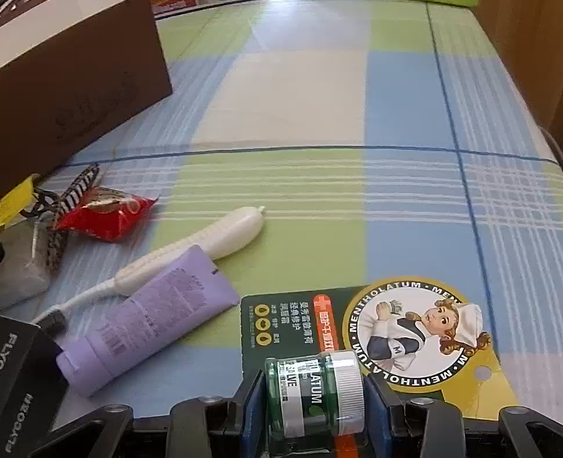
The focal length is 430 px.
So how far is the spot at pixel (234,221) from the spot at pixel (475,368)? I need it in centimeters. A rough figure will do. 18 centimeters
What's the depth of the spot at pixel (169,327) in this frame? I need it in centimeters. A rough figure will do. 23 centimeters
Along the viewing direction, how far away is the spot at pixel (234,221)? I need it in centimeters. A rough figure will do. 27 centimeters
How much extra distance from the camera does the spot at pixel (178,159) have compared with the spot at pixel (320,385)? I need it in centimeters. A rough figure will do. 24 centimeters
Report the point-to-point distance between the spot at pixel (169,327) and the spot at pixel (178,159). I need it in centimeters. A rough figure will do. 17 centimeters
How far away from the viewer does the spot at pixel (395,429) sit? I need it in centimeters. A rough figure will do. 8 centimeters
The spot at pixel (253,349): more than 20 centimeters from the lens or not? no
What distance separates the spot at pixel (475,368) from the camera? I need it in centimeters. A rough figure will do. 13 centimeters
